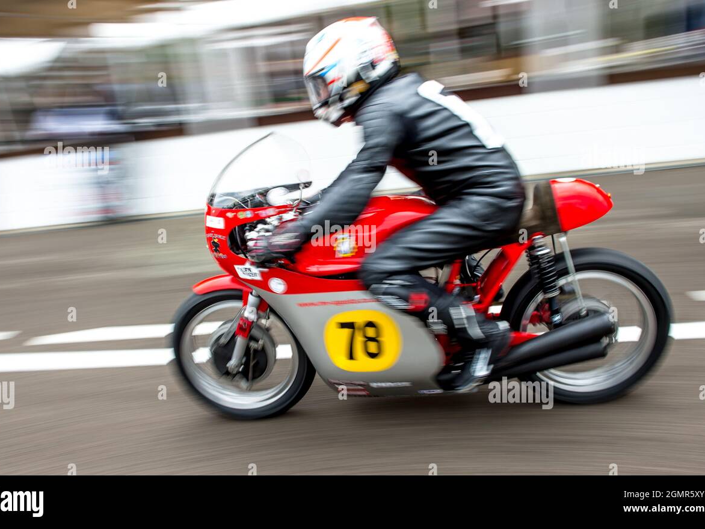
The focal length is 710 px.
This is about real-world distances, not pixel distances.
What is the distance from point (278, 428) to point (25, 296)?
431cm

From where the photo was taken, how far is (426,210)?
3178 millimetres

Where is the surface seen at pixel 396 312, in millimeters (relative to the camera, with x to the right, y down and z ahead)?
(194, 211, 3157)

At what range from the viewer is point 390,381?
10.7ft

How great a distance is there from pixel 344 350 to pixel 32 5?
33.4 feet

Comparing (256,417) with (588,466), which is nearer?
(588,466)

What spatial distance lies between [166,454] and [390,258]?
58.8 inches

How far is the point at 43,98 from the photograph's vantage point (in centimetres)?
1108

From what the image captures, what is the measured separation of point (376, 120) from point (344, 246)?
59 cm

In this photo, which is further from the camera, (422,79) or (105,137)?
(105,137)

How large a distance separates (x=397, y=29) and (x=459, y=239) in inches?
316

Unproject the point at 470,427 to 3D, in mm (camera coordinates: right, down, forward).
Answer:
(561, 775, 3377)

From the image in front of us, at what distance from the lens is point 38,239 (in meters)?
10.0

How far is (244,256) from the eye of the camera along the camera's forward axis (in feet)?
10.7

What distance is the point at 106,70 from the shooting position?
10.9 meters

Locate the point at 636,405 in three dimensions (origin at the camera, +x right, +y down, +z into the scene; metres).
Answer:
(1.36, 0.68, 3.42)

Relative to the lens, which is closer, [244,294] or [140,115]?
[244,294]

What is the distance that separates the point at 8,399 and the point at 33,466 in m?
1.02

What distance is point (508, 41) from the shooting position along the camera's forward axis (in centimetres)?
1037

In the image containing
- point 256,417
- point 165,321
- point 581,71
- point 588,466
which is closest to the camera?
point 588,466

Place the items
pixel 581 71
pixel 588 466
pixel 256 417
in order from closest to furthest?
pixel 588 466
pixel 256 417
pixel 581 71

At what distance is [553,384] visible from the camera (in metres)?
3.46

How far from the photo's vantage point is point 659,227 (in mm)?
6784
